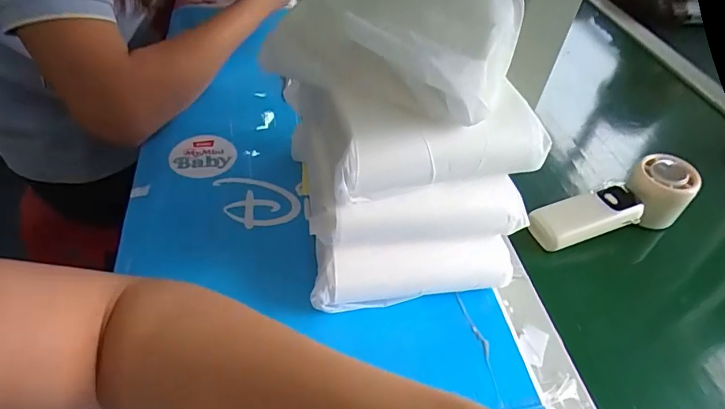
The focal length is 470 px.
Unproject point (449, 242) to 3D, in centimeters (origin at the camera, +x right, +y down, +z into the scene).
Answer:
(6.4, 2.8, 34.4)

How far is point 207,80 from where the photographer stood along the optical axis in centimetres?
55.9

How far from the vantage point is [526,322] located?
36.9 centimetres

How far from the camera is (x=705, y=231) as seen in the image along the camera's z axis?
0.714 meters

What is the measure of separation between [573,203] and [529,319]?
140 millimetres

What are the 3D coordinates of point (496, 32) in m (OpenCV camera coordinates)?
(0.082, -0.105, 0.285)

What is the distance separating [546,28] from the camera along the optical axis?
0.329 m

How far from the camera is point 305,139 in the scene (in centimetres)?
43.8

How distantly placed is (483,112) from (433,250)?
11.7 cm

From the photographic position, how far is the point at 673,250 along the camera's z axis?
2.431ft

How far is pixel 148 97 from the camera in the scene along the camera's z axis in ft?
1.839

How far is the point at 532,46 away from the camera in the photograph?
1.099 ft

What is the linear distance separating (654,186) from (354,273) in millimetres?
308

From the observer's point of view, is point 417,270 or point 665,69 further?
point 665,69

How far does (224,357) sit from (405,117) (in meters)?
0.166

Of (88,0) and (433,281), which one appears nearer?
(433,281)

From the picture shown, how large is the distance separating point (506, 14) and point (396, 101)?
0.317ft

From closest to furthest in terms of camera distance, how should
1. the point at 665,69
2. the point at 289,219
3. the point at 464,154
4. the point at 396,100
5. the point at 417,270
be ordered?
the point at 396,100
the point at 464,154
the point at 417,270
the point at 289,219
the point at 665,69

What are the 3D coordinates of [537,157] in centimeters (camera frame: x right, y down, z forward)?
(12.1, -3.3, 32.4)

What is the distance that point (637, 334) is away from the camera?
0.754 metres

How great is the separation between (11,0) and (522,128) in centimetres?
44.2

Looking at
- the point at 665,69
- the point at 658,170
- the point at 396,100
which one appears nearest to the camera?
the point at 396,100

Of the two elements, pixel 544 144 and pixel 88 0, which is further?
pixel 88 0
